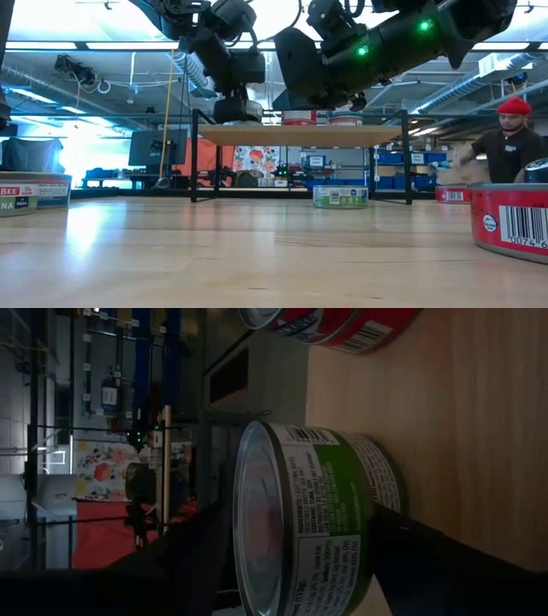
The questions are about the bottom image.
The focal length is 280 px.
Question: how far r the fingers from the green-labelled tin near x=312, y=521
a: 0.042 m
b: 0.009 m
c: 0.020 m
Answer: c: 0.020 m

